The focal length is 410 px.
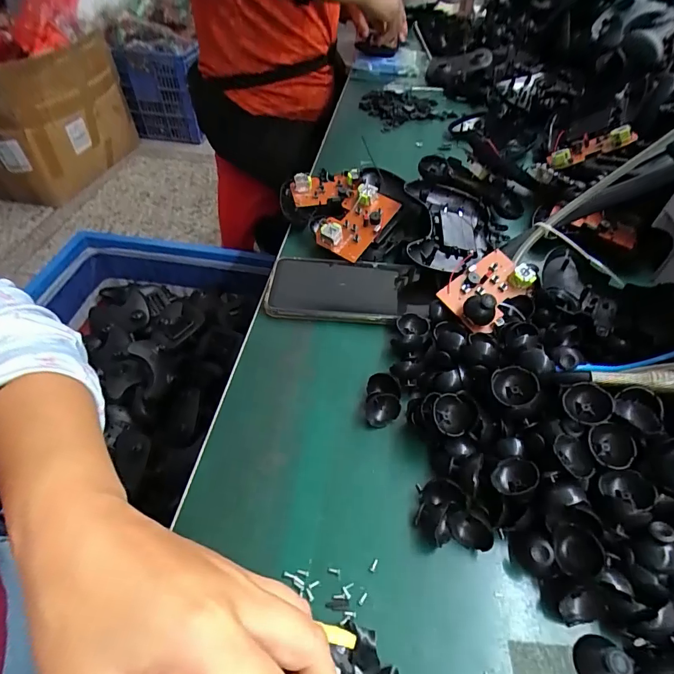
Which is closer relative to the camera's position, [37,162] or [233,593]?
[233,593]

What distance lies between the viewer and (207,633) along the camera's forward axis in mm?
147

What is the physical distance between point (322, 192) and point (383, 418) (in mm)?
314

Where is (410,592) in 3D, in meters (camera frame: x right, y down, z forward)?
(0.043, 0.148, 0.240)

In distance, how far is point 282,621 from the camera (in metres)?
0.173

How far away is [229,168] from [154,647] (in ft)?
3.665

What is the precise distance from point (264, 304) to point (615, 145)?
462 millimetres

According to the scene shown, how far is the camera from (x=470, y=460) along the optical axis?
0.866ft

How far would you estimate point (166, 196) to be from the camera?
87.64 inches

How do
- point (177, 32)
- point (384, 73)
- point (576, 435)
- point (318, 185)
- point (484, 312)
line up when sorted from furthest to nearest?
1. point (177, 32)
2. point (384, 73)
3. point (318, 185)
4. point (484, 312)
5. point (576, 435)

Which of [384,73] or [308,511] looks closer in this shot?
[308,511]

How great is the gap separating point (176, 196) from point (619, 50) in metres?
2.109

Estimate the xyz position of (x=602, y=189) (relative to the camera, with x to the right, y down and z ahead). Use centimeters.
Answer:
(26.3, -14.6, 41.1)

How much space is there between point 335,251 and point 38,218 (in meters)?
2.073

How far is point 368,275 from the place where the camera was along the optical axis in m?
0.419

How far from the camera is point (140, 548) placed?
0.169 metres

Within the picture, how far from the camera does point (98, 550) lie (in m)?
0.163

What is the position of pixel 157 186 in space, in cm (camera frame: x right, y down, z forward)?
(-98.0, -82.0, 226.7)

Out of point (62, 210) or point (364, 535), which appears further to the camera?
point (62, 210)

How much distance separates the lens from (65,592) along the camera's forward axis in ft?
0.496

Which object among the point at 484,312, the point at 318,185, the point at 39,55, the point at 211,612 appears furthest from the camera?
the point at 39,55

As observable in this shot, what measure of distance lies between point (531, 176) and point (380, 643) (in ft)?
1.762

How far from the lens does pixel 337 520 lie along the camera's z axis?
26.9cm
